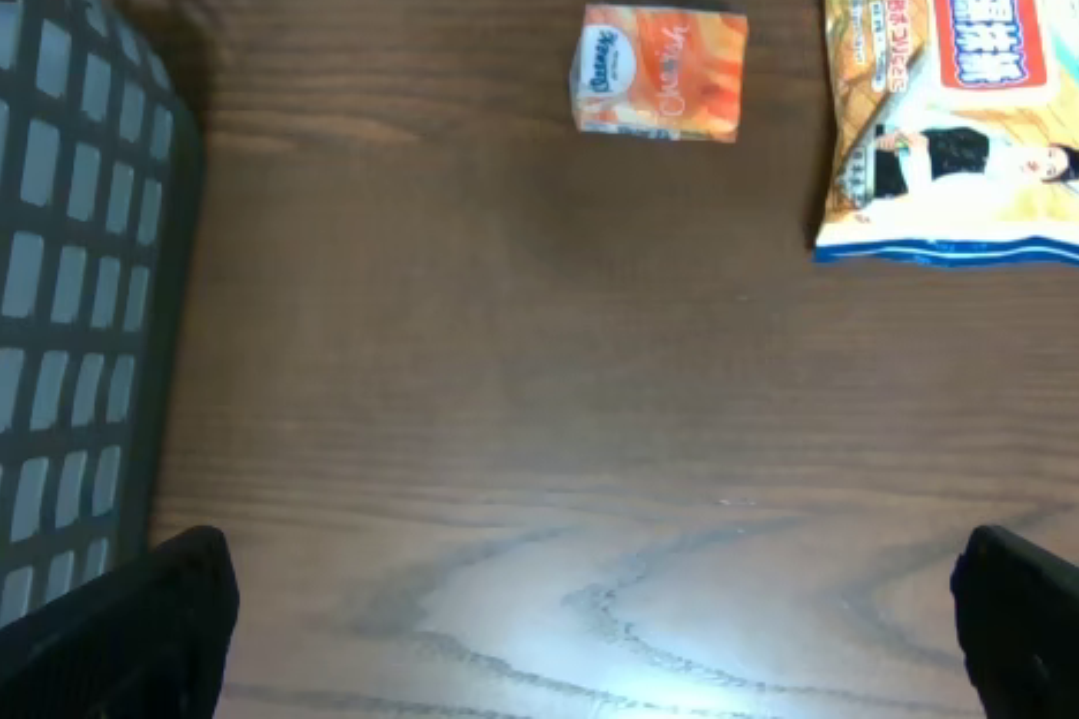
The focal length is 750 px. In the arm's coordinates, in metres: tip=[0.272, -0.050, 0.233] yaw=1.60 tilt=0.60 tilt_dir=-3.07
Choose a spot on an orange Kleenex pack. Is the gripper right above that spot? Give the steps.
Orange Kleenex pack: pixel (660, 54)
Going straight down, the gripper lands at: (599, 457)
Offset right in the picture: about 0.026 m
Offset up in the picture: about 0.174 m
Picture right, in the arm's axes = (cos(yaw), sin(yaw)) = (cos(1.60), sin(1.60)) = (-0.029, 1.000)
Picture up, in the arm's axes = (-sin(yaw), cos(yaw)) = (-1.000, -0.029)
Move = offset right * picture right + offset up * picture up = 0.026 * (-0.029, 1.000) + 0.174 * (-1.000, -0.029) = (-0.175, 0.021) m
Goal = tip + move = (0.272, -0.050) + (-0.175, 0.021) = (0.097, -0.029) m
Length of the move = sqrt((-0.175)^2 + 0.021^2) = 0.176 m
Lined up (within 0.02 m)? 0.176 >= 0.02, so no
